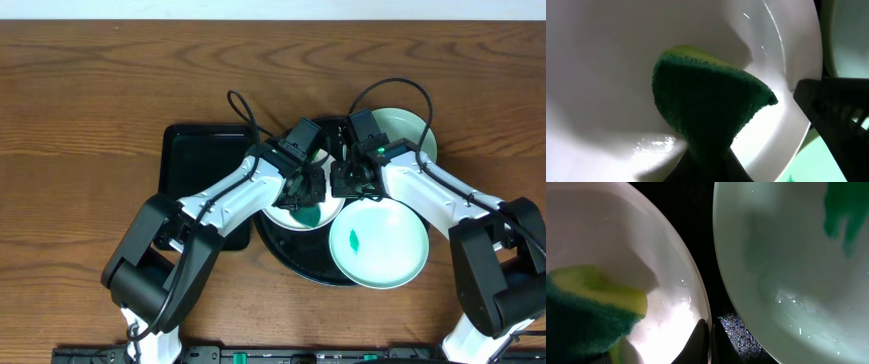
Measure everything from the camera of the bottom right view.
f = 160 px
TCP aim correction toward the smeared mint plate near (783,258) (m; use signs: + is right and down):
[+0.04, -0.04]
